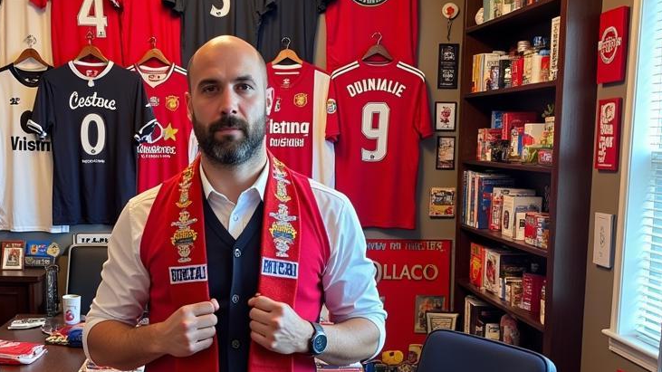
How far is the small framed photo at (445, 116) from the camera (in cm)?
430.1
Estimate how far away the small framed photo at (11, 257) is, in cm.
424.6
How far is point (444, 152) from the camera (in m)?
4.336
